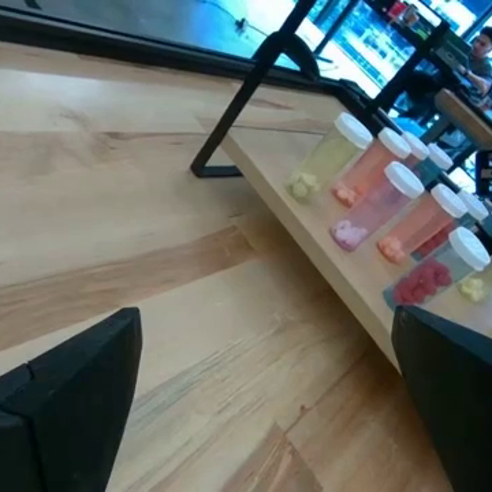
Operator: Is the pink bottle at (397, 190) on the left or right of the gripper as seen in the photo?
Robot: right
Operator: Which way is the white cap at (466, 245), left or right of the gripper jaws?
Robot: right
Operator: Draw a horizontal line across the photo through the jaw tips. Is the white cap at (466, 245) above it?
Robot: yes
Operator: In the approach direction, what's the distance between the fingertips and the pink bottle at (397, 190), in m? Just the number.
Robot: 0.169
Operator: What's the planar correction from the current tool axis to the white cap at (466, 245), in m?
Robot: 0.126 right, 0.028 down
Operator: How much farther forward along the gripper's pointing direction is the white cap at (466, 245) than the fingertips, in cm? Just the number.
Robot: 14.1
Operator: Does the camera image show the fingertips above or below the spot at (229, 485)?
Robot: above
